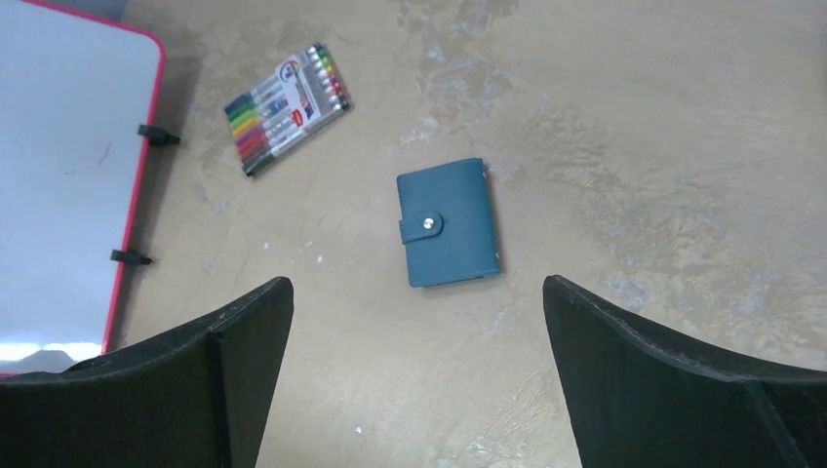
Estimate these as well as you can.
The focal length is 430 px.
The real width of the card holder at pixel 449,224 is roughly 80 mm.
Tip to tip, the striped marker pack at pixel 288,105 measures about 141 mm.
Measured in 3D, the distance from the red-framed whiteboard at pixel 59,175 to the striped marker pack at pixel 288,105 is 277 mm.
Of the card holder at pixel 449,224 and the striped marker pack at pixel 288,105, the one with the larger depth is the striped marker pack.
